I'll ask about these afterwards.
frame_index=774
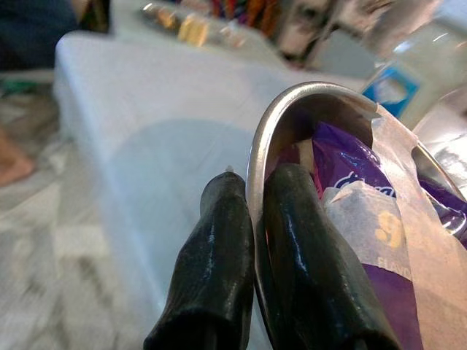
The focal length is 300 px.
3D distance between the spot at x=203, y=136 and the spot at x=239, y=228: 139 mm
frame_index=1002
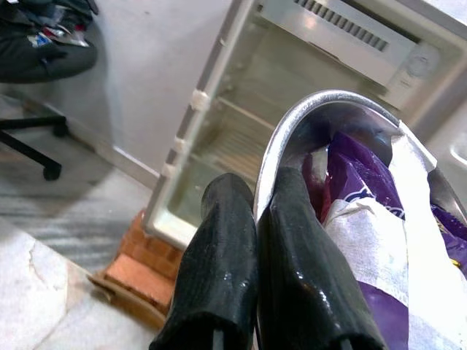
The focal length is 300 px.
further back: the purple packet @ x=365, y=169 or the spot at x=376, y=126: the spot at x=376, y=126
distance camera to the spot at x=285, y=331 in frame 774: 63 mm
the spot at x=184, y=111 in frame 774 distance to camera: 213 mm
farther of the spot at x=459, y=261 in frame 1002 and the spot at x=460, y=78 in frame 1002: the spot at x=460, y=78 in frame 1002
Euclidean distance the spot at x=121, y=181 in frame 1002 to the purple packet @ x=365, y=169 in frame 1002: 1270 mm
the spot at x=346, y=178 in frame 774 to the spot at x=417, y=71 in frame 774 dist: 120 mm
